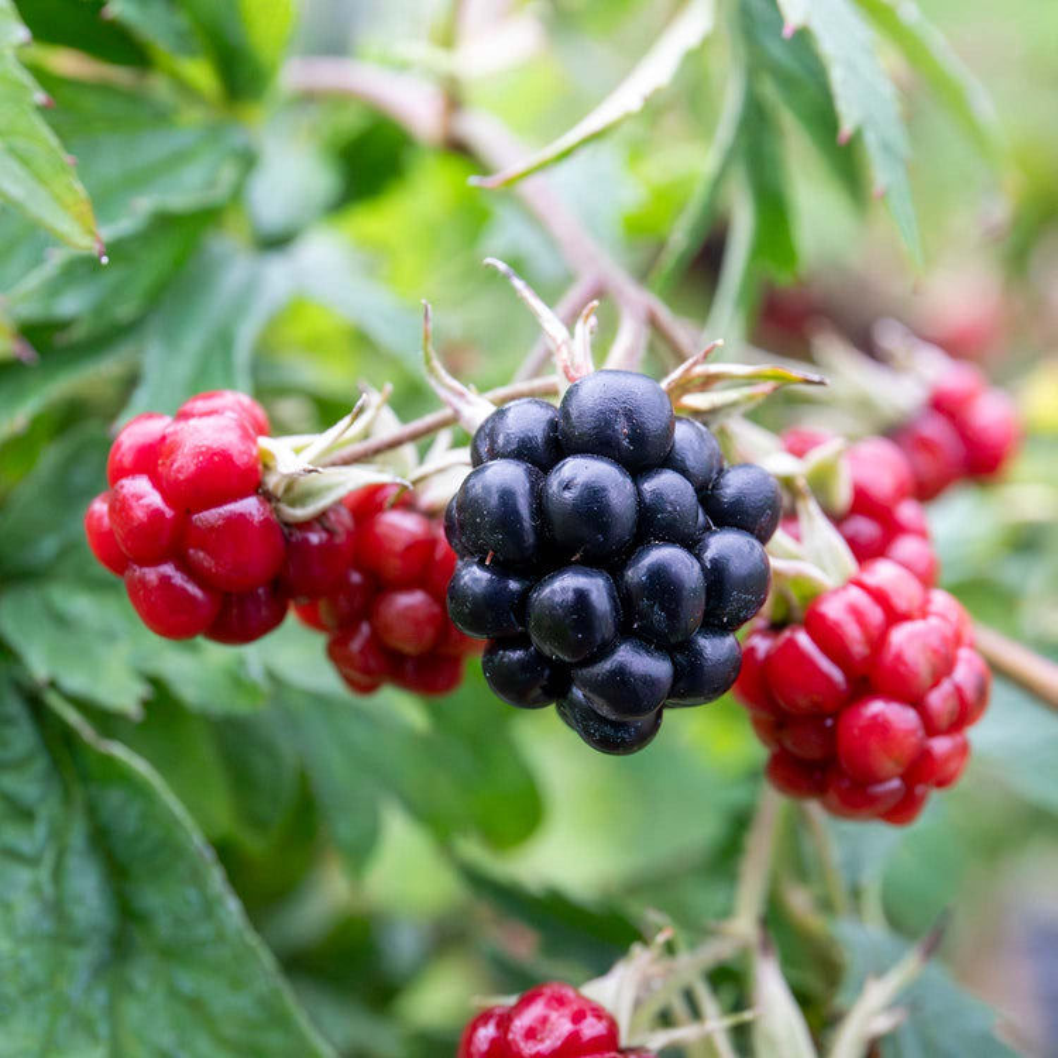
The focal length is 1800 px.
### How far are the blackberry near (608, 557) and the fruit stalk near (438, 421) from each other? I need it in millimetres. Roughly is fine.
19mm

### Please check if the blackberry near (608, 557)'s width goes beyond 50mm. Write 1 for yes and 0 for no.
0

